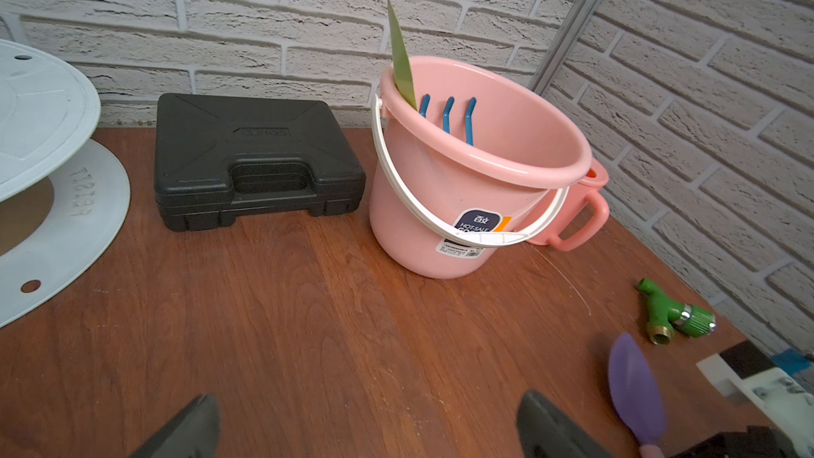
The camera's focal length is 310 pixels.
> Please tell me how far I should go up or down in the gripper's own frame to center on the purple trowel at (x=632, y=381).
8.4 inches down.
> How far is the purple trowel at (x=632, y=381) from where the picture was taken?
~13.5 inches.
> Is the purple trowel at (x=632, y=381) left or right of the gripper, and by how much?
11.4 inches right.
